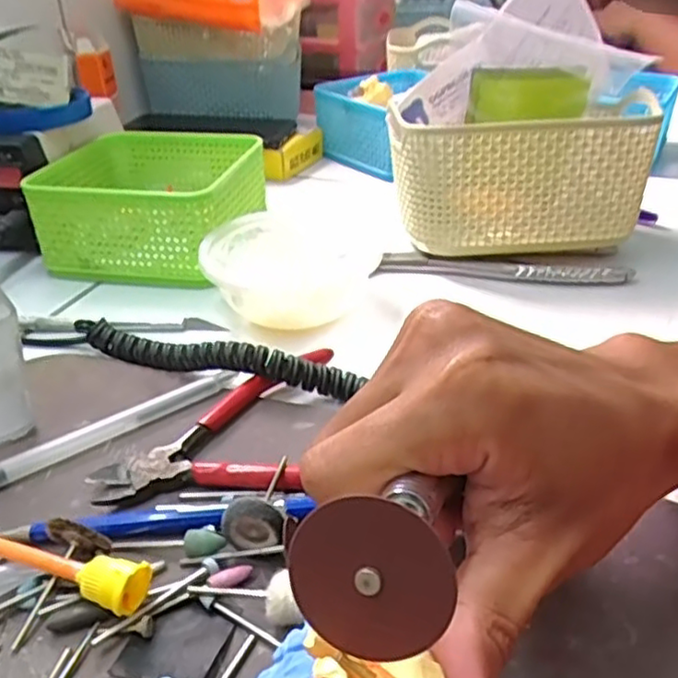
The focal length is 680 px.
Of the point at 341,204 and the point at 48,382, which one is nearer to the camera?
the point at 48,382

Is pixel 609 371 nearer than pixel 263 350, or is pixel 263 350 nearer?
pixel 609 371

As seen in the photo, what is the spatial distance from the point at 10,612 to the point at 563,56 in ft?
1.377

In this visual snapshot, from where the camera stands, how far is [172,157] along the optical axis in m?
0.519

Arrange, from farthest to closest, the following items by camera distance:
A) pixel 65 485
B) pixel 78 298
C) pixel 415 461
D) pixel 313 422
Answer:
pixel 78 298 → pixel 313 422 → pixel 65 485 → pixel 415 461

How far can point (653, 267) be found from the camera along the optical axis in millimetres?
441

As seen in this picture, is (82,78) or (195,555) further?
(82,78)

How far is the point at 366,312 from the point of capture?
40.1cm

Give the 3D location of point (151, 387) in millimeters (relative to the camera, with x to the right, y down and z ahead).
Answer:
(-95, 25, 344)

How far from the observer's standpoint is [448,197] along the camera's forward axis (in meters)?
0.414

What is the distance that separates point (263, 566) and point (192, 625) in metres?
0.032

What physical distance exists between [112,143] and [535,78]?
31.2 centimetres

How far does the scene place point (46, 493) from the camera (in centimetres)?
28.4

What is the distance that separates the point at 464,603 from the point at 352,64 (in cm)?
80.0

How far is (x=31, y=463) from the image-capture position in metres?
0.291

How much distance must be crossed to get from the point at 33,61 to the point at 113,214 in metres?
0.122

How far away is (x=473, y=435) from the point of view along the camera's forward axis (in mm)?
163

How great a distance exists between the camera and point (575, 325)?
40.4 cm

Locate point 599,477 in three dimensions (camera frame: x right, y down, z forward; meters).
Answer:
(0.069, 0.037, 0.179)

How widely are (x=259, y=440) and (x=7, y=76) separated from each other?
0.310 meters

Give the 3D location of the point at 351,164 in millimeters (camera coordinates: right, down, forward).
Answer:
(12, -161, 626)

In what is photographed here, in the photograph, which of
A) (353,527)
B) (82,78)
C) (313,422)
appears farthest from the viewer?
(82,78)

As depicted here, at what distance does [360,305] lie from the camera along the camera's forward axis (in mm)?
404
